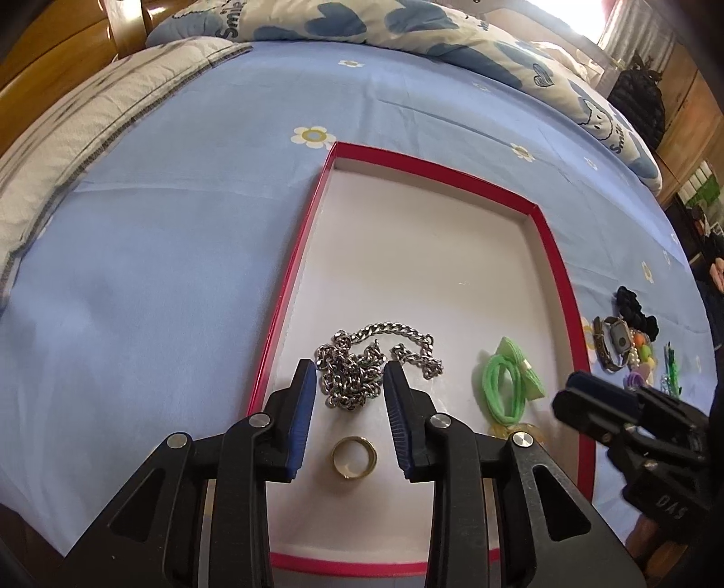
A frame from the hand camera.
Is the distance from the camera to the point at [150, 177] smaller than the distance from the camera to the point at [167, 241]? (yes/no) No.
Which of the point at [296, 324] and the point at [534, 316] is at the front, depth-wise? The point at [296, 324].
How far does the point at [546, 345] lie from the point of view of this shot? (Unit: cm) Around 17.6 cm.
